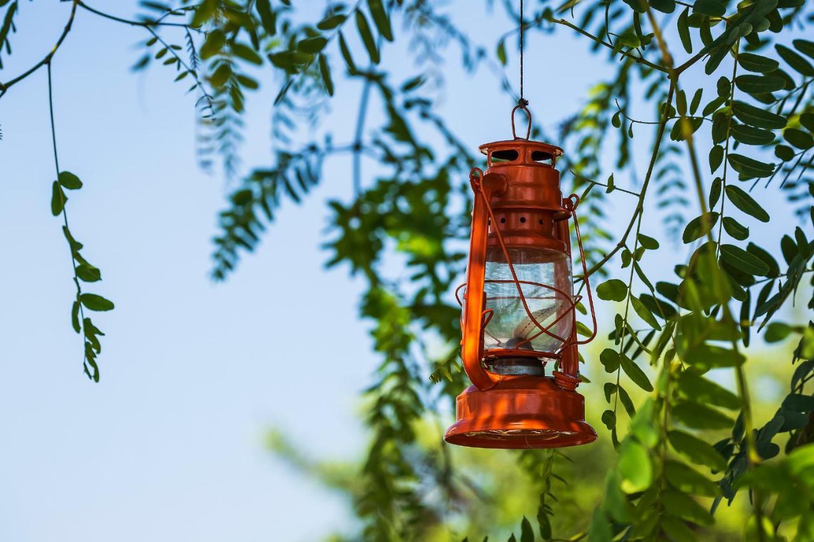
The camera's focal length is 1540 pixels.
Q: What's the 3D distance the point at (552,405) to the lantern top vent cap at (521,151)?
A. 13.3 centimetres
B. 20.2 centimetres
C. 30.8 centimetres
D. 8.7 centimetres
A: B
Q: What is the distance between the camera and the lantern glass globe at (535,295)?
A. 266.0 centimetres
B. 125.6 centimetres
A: B
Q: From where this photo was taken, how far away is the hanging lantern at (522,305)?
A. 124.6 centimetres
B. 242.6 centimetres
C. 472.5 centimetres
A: A
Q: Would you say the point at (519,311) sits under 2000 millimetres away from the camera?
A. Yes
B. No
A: A
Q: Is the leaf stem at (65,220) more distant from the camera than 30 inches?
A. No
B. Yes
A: B
